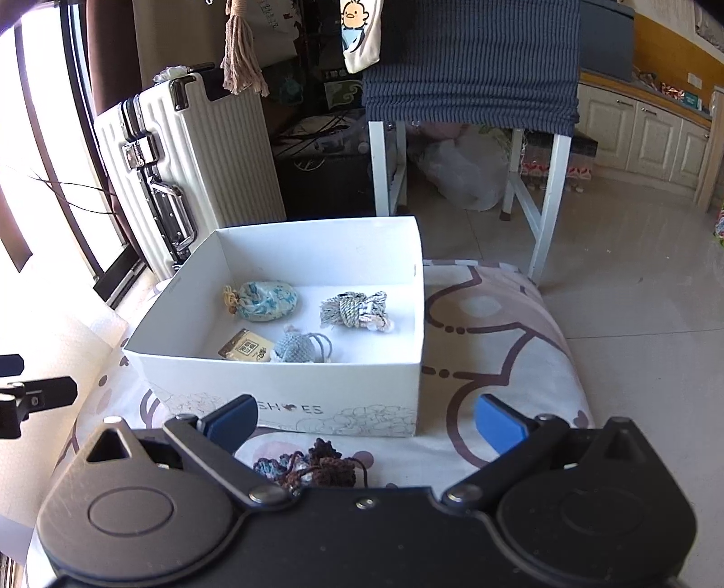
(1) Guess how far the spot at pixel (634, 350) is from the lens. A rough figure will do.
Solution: 54 cm
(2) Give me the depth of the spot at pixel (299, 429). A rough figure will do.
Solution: 32 cm
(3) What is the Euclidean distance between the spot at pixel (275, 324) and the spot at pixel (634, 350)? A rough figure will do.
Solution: 70 cm
